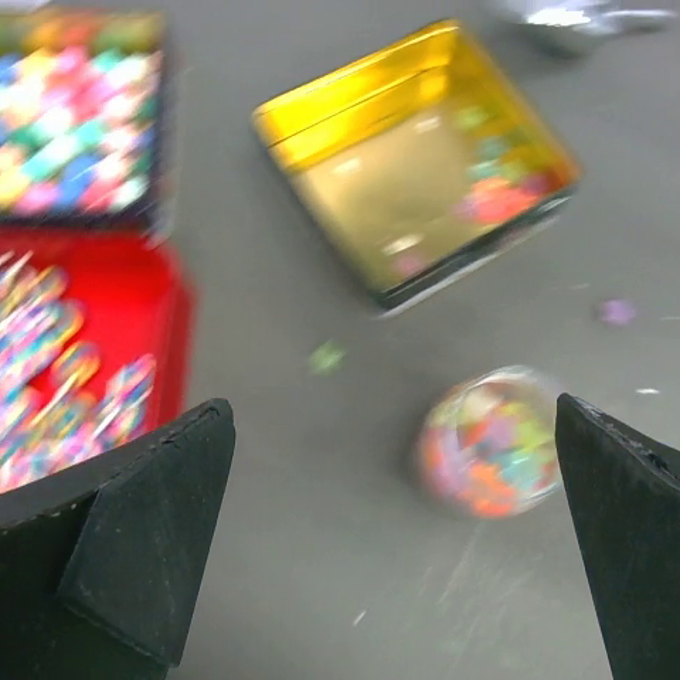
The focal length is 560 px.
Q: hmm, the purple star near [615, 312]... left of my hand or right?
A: right
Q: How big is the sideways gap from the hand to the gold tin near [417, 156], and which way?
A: right: 19 mm
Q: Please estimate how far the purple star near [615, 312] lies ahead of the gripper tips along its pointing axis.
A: approximately 201 mm
